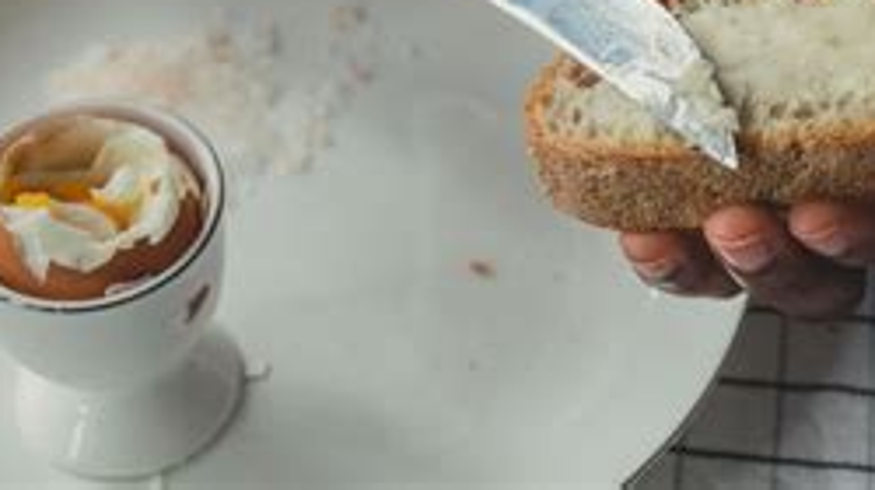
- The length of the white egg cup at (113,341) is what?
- 81 millimeters
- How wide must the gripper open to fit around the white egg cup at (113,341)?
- 45 millimeters
